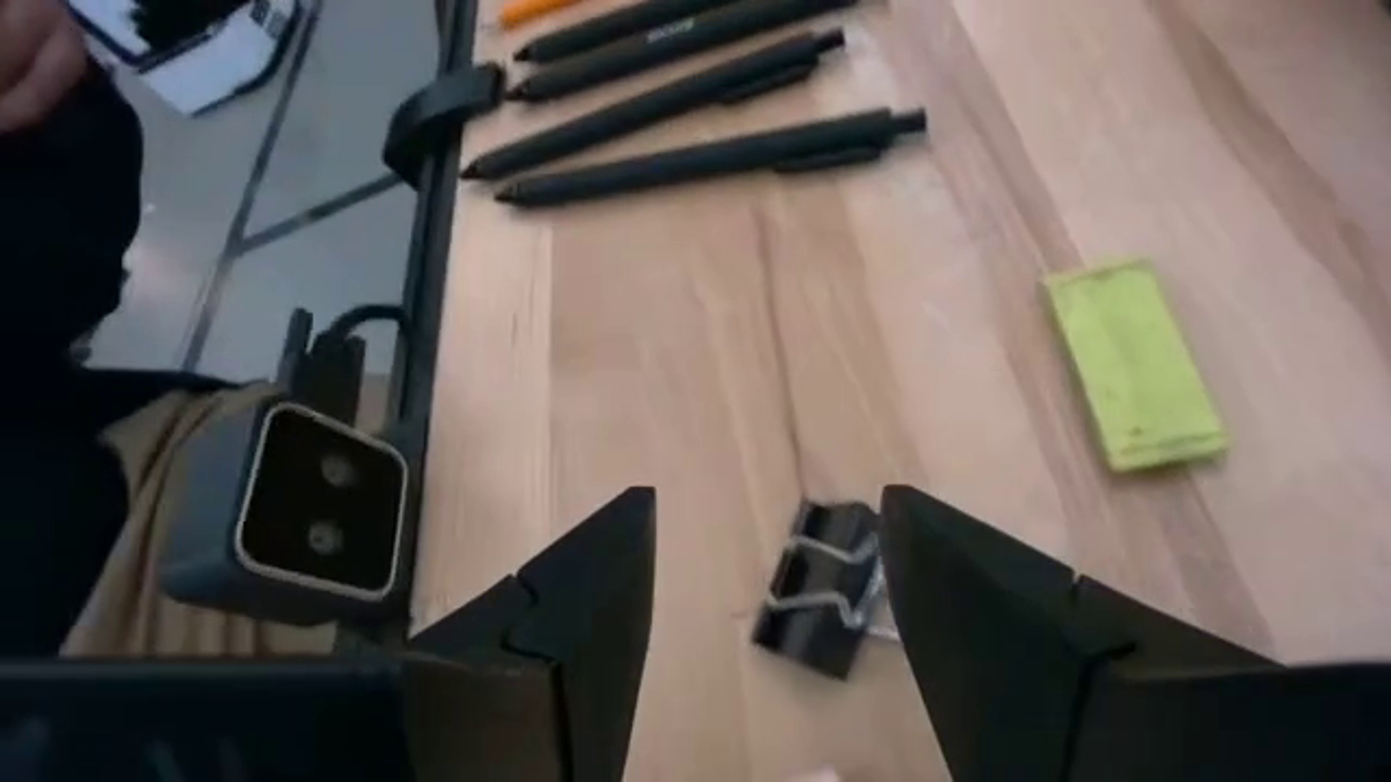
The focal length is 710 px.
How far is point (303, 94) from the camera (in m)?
2.235
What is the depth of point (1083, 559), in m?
0.129
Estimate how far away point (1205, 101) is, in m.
0.161
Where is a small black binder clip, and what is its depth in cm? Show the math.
Pixel: (826, 585)
Edges: (808, 665), (871, 508)
Size in pixels = √((871 - 808)² + (665 - 508)²) = 169 px
Real size ≈ 3.2 cm
Depth = focal length · real size / size in pixels = 710 · 3.2 / 169 = 13.4 cm
